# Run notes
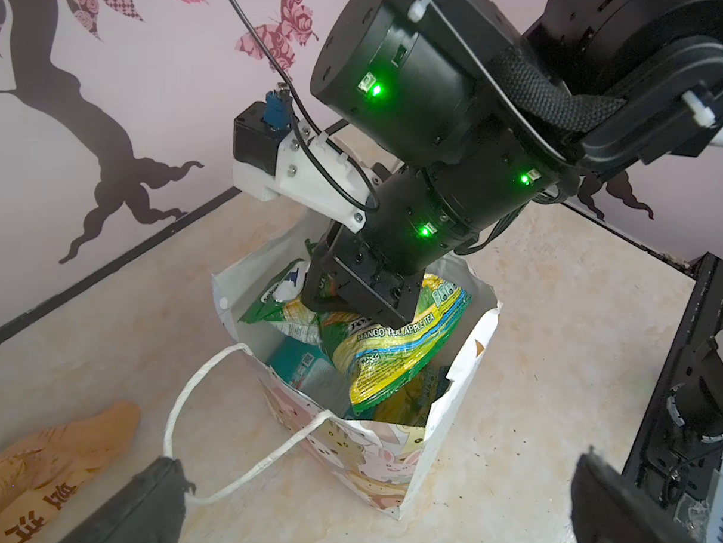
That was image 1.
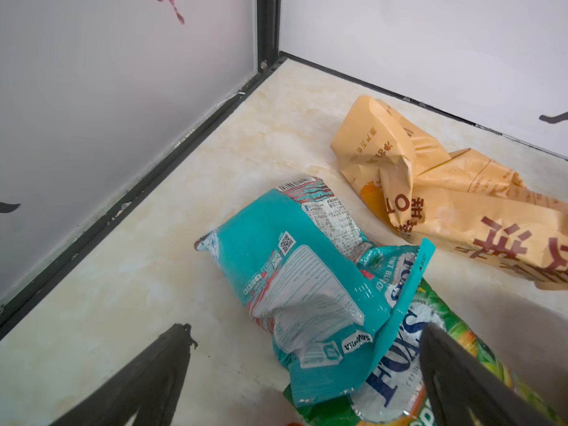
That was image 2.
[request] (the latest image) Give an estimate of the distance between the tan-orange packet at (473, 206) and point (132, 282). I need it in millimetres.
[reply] Approximately 255 millimeters.
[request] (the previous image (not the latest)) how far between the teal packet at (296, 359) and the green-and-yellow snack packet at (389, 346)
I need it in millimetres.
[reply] About 214 millimeters.
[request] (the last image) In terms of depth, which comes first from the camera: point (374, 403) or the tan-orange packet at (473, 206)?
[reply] Closer: point (374, 403)
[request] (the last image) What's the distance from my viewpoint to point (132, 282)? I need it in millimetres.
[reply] Depth: 194 millimeters.
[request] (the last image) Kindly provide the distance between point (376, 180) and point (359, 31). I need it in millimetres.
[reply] 289 millimeters
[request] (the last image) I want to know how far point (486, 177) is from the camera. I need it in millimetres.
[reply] Depth: 180 millimeters.
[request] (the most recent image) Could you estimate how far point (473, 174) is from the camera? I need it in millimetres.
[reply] The depth is 182 millimeters.
